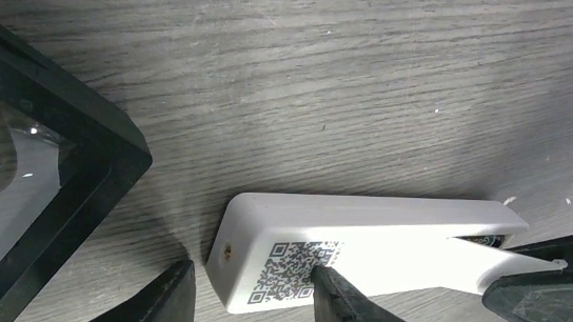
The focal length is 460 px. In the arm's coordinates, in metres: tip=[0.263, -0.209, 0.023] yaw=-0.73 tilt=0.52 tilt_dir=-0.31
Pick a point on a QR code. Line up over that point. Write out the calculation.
QR code: at (283, 283)
Going straight down, the gripper lands at: (250, 271)
Gap right in the picture ≈ 0.006 m
Gap up in the picture ≈ 0.002 m
Picture right, in the arm's axes = (cos(yaw), sin(yaw)) = (cos(-0.73), sin(-0.73)) = (0.745, -0.667)
Picture up, in the arm's axes = (-sin(yaw), cos(yaw)) = (0.667, 0.745)
Move = gap right × picture right + gap up × picture up = 0.006 × (0.745, -0.667) + 0.002 × (0.667, 0.745) = (0.006, -0.003) m
Target = tip + move = (0.263, -0.209) + (0.006, -0.003) = (0.269, -0.212) m
Distance to move = √(0.006² + (-0.003)²) = 0.007 m
Already lined up (within 0.02 m)? 0.007 < 0.02, so yes
